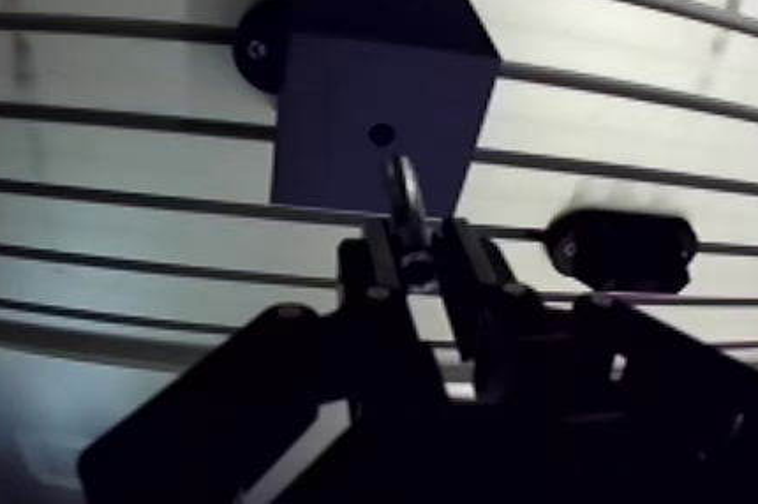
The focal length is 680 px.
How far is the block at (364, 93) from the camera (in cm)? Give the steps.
Physical size ~ 7.3 cm
Edge pixels: (284, 84), (485, 107)
Apparent size = sqrt((485 - 284)**2 + (107 - 84)**2) = 202 px
Depth = focal length * physical size / apparent size = 680 * 7.3 / 202 = 24.6 cm
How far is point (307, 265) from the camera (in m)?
0.383
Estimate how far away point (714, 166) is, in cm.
33.8
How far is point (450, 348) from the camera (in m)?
0.430
